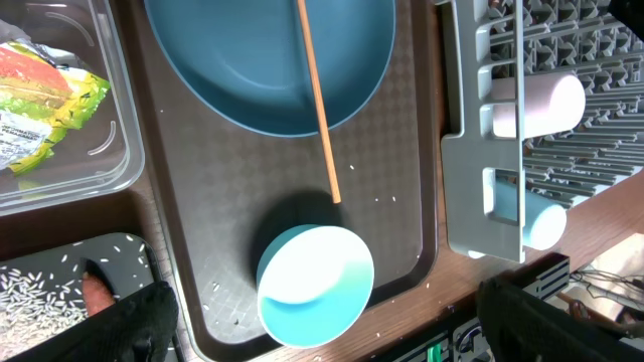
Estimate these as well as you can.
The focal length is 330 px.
Prompt: how far away is point (271, 272) from the camera in this shot
In centimetres, please.
Response: Approximately 32.6 centimetres.

Prompt: Depth of point (354, 124) from the viewer, in centimetres?
Response: About 34.7 centimetres.

Prompt: How far from the camera would you say point (45, 246) is, in centimetres?
Response: 24.4 centimetres.

Prompt: What's the camera depth reading for point (119, 294), in centimetres?
Response: About 26.9 centimetres from the camera.

